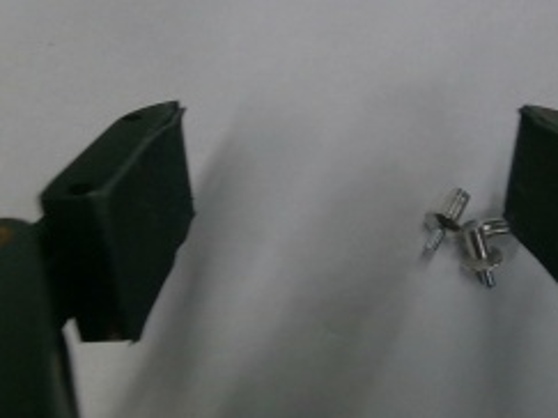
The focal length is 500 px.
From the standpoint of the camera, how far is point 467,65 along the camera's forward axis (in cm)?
12.1

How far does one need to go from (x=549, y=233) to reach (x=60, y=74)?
115 mm

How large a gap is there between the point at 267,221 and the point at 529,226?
57 millimetres

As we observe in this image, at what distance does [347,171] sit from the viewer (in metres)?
0.119

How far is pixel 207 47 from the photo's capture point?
4.84 inches

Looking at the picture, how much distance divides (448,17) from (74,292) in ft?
0.346

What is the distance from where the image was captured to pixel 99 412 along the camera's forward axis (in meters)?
0.116

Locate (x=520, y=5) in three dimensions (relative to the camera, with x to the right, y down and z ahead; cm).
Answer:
(6.3, -5.3, 12.2)

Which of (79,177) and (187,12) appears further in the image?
(187,12)

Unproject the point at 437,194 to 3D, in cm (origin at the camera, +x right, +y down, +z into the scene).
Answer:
(3.9, -0.4, 11.9)

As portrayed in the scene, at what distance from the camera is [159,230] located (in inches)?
3.58

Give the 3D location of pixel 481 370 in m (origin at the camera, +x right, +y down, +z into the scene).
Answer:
(0.048, 0.038, 0.115)

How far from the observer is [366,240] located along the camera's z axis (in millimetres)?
118

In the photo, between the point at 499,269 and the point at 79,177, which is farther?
the point at 499,269

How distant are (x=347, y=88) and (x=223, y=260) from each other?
0.168ft

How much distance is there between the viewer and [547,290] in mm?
116

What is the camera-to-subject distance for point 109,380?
11.7cm

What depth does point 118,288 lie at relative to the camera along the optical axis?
0.253 ft

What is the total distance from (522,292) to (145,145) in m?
0.092

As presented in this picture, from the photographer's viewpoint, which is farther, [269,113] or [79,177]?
[269,113]
